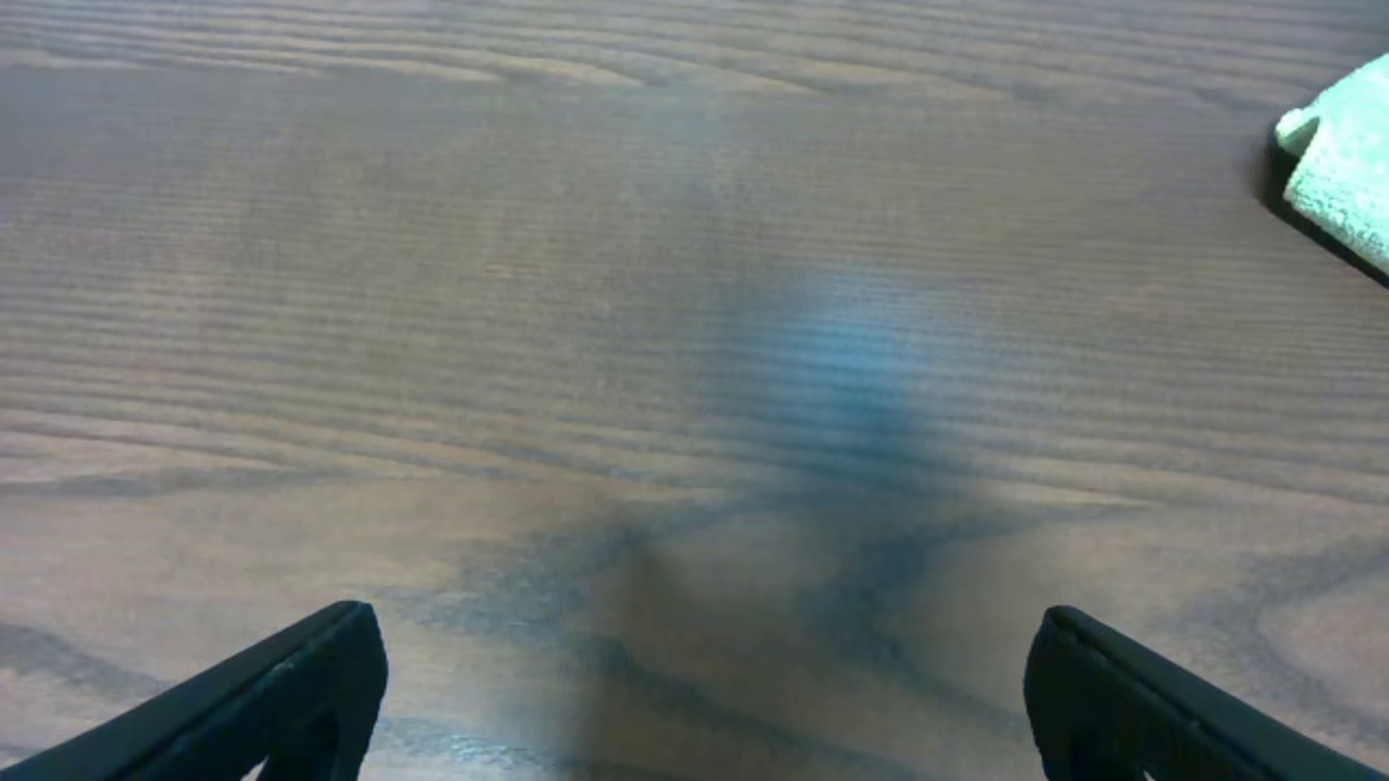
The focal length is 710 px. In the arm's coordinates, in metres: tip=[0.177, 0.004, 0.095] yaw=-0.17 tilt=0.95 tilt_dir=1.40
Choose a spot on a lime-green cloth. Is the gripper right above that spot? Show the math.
Lime-green cloth: pixel (1333, 133)
Spot straight below the gripper: (689, 706)
Offset right in the image ~ 0.239 m
Offset up in the image ~ 0.198 m
Image right, in the arm's axes = (cos(yaw), sin(yaw)) = (cos(-0.17), sin(-0.17)) = (0.986, -0.169)
Image up, in the arm's axes = (-sin(yaw), cos(yaw)) = (0.169, 0.986)
Move = offset right * image right + offset up * image up = 0.239 * (0.986, -0.169) + 0.198 * (0.169, 0.986) = (0.269, 0.155) m
New position = tip + move = (0.177, 0.004) + (0.269, 0.155) = (0.446, 0.159) m
Length of the move = sqrt(0.269**2 + 0.155**2) = 0.310 m
Lined up (within 0.02 m)? 0.310 >= 0.02, so no
